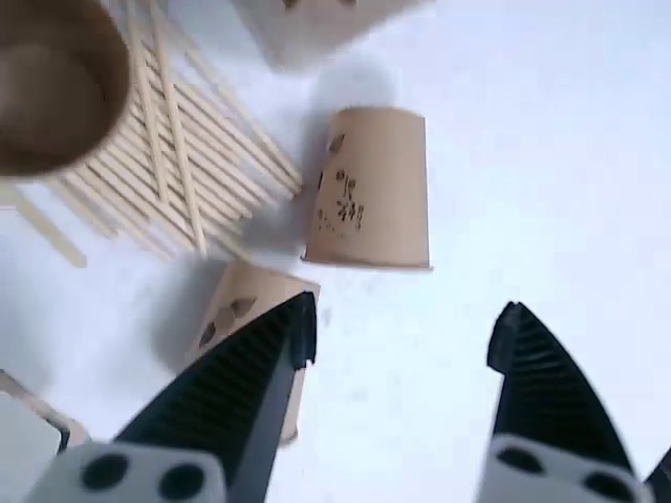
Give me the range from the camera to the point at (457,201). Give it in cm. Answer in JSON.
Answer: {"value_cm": 33.2}
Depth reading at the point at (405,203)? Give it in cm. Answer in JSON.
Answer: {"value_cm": 24.3}
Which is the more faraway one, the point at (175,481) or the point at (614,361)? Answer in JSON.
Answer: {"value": "point at (614,361)"}
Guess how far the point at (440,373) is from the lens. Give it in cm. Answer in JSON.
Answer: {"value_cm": 35.0}
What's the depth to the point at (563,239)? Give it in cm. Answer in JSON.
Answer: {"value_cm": 37.6}
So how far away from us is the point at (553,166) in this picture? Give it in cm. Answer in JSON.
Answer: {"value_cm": 36.1}
